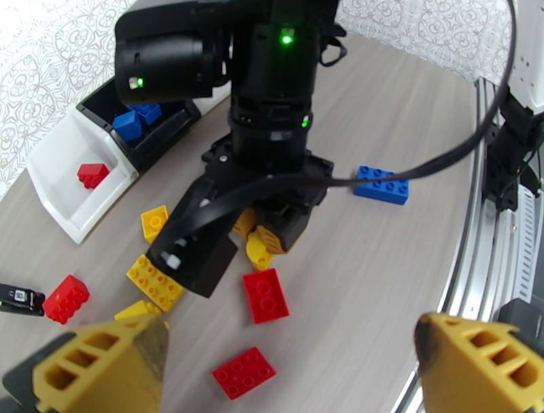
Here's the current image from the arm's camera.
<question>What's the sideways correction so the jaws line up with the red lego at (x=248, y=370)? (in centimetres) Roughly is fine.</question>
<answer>3 centimetres to the left</answer>
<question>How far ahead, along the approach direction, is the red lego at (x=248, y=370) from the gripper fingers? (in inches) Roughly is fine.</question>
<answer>2 inches</answer>
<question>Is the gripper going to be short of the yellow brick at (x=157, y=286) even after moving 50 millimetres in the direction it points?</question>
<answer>yep</answer>
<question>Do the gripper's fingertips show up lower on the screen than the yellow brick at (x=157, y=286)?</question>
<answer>yep</answer>
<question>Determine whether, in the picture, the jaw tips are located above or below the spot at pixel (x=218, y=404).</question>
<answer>above</answer>
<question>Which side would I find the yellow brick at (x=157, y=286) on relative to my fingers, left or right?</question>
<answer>left</answer>
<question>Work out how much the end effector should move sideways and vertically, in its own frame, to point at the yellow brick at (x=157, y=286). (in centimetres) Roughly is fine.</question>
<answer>13 centimetres to the left, 11 centimetres down</answer>
